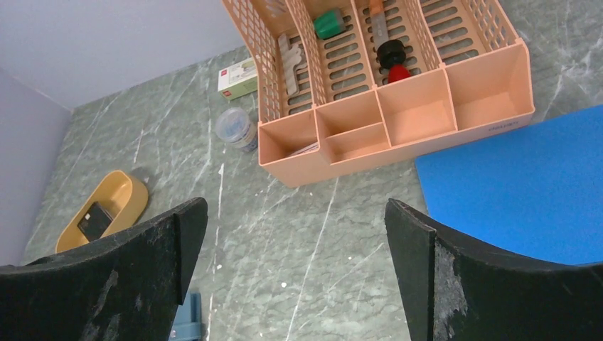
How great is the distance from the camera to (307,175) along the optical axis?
1.436 ft

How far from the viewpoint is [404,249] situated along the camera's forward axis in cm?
12.0

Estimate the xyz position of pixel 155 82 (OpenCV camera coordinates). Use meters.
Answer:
(-0.358, -0.205, 0.724)

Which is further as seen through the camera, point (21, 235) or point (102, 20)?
point (21, 235)

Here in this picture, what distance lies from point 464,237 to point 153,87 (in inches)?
30.48

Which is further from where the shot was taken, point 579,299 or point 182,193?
point 182,193

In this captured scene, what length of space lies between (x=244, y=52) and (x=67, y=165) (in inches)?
19.93

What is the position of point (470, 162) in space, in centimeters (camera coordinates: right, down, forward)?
(20.3, -0.8, 38.2)

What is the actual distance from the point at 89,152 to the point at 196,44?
361mm

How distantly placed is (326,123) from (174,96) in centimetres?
41.8

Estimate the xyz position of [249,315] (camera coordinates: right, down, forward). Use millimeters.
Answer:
(-78, 199, 419)

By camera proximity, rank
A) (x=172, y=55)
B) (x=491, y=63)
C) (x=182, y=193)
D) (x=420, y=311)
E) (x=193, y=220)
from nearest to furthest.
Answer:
1. (x=420, y=311)
2. (x=193, y=220)
3. (x=491, y=63)
4. (x=182, y=193)
5. (x=172, y=55)

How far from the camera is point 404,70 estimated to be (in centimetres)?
44.1

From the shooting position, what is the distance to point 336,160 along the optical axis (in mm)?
433

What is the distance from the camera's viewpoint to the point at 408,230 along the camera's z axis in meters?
0.114

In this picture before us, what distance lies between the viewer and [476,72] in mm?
356

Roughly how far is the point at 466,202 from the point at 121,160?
0.658 meters

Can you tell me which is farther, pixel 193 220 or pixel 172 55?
pixel 172 55

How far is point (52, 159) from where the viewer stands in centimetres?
77.5

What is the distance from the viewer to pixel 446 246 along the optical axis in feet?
0.279

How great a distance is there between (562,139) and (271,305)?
407 mm

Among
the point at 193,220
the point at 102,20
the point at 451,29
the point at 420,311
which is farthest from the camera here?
the point at 102,20

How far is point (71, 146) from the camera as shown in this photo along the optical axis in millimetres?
754
